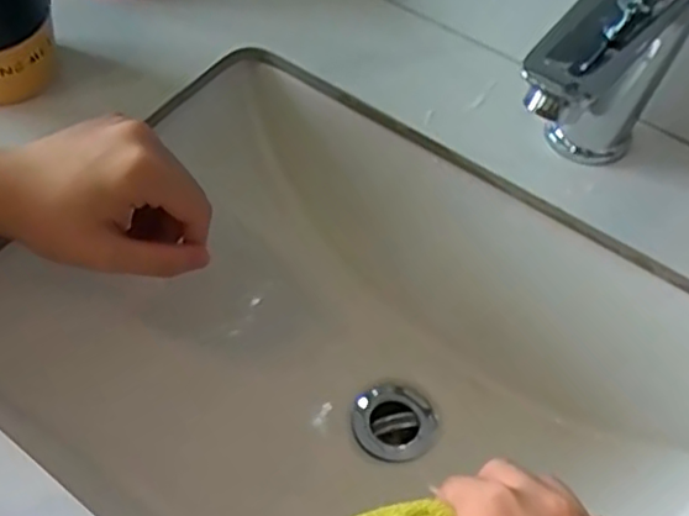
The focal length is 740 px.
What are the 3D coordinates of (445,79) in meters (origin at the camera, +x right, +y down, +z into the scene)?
(0.061, -0.112, 0.516)

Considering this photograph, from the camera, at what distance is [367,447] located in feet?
1.690

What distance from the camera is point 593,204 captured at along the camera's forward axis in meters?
0.467

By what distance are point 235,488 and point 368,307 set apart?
169mm

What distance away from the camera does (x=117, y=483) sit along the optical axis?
425 millimetres

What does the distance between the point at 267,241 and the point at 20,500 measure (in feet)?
0.886

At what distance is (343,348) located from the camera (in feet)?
1.783

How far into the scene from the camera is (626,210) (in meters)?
0.467

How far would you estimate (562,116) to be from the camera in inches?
13.27

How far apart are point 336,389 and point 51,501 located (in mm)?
246

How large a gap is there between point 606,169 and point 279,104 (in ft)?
0.675

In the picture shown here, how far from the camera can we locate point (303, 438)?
1.594 ft

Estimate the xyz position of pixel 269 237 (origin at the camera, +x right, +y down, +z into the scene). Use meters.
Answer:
(-0.056, -0.014, 0.539)

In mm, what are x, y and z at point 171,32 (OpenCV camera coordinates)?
(-129, -163, 551)

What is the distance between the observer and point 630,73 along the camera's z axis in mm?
443

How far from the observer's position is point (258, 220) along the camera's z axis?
0.533 metres

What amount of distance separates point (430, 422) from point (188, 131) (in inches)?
10.25
